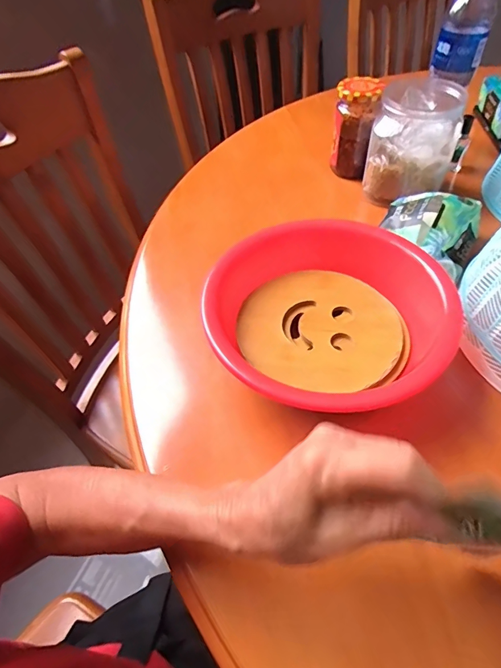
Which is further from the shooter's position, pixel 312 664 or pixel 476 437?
pixel 476 437

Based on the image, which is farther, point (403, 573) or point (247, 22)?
point (247, 22)

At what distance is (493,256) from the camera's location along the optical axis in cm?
40.7

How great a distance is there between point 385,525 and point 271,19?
1.128 metres

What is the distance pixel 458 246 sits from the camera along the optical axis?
496 millimetres

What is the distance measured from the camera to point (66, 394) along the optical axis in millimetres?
741

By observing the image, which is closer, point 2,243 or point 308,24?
point 2,243

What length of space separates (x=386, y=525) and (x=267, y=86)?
3.686 ft

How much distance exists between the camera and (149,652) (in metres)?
0.422

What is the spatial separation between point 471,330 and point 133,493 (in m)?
0.351

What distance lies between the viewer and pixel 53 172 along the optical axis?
670 mm

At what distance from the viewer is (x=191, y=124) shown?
1.033 metres

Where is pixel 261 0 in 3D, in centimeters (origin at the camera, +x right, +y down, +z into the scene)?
(2.5, -76.0, 94.2)

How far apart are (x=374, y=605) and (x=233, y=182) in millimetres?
560

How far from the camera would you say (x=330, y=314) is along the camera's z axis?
431mm

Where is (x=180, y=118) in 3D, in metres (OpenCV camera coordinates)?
(-0.170, -0.527, 1.010)

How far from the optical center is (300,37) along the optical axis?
0.999 m

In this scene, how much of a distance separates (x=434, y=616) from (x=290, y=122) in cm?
76.8

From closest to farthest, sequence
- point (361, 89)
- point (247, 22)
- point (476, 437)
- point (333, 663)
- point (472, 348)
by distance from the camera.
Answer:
point (333, 663), point (476, 437), point (472, 348), point (361, 89), point (247, 22)

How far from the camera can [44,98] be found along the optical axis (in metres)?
0.627

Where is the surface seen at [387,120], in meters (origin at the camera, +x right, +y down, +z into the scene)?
(0.183, -0.285, 0.554)

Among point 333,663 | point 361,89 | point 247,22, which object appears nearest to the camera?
point 333,663

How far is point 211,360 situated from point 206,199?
0.293 m
